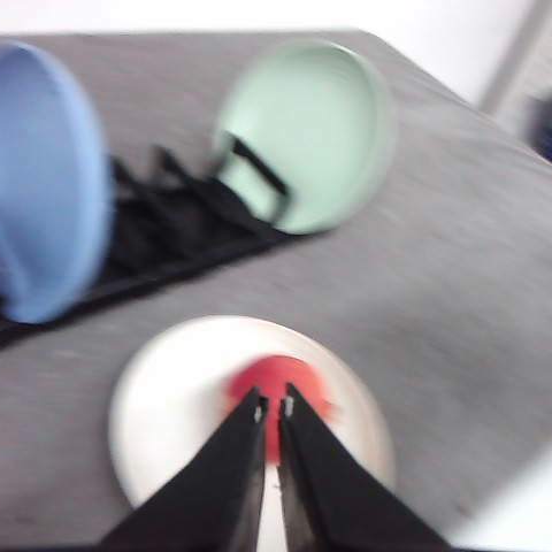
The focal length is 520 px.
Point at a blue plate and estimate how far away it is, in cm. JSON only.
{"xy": [29, 152], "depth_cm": 41.9}
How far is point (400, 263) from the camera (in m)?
0.610
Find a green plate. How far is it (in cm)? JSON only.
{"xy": [309, 108], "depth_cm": 57.9}
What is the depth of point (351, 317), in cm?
53.0
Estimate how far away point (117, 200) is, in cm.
52.8
